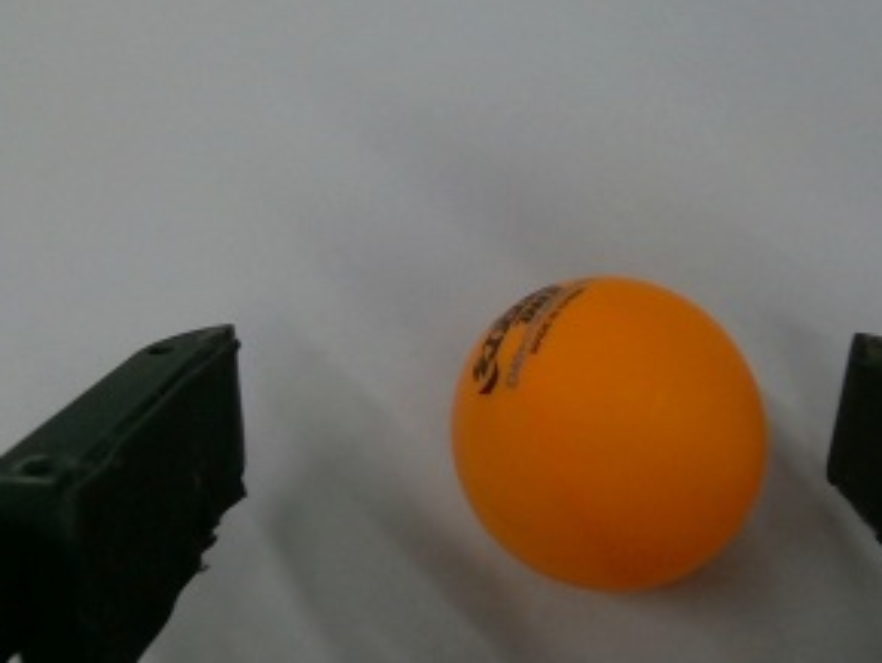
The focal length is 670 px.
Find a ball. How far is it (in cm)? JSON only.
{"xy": [608, 432], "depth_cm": 7.3}
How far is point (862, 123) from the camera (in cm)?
13.3
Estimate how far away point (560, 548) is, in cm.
7.7
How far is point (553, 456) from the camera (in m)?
0.07
